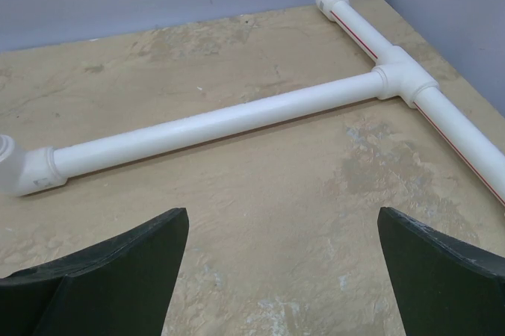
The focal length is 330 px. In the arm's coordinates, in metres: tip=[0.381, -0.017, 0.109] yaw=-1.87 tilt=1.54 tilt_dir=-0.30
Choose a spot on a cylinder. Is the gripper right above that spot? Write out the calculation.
Cylinder: pixel (92, 156)
Where the gripper would land: (289, 291)
Offset right in the image ≈ -0.159 m
Offset up in the image ≈ 0.099 m
Image right, in the arm's axes = (cos(yaw), sin(yaw)) = (cos(-1.87), sin(-1.87)) = (-0.295, -0.956)
Image up, in the arm's axes = (-sin(yaw), cos(yaw)) = (0.956, -0.295)
Move = offset right × image right + offset up × image up = -0.159 × (-0.295, -0.956) + 0.099 × (0.956, -0.295) = (0.142, 0.123) m
New position = tip + move = (0.381, -0.017) + (0.142, 0.123) = (0.523, 0.106) m
Distance to move = √(0.142² + 0.123²) = 0.188 m
Lined up (within 0.02 m)? 0.188 ≥ 0.02, so no
